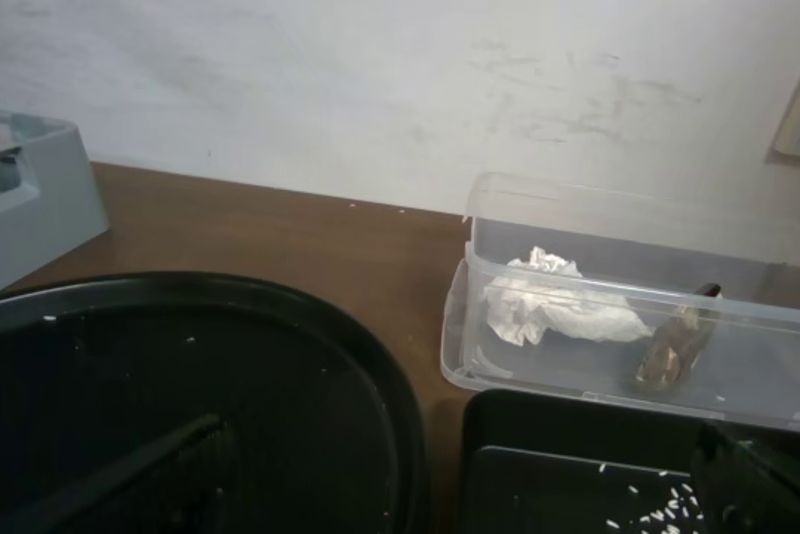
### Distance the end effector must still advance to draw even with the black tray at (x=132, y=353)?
8.2in

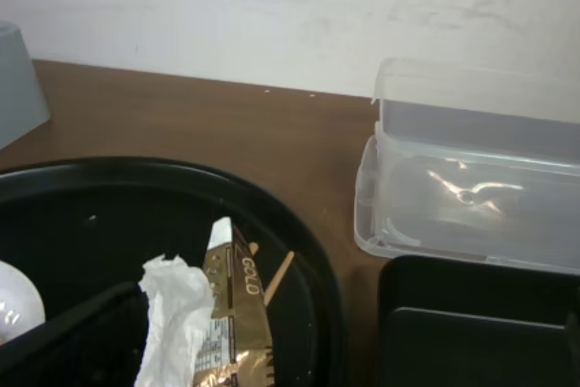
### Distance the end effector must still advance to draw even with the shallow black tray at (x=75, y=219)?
8.7in

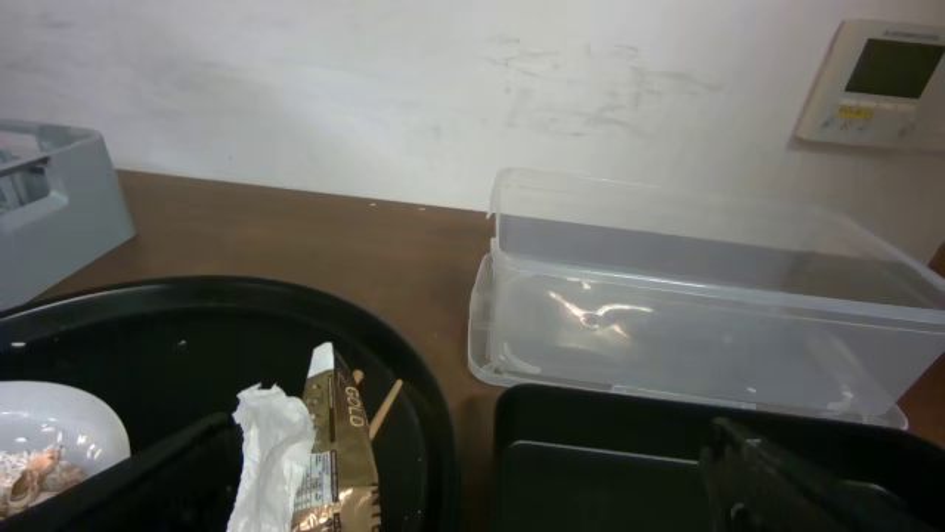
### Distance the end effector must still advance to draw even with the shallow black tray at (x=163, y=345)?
8.7in

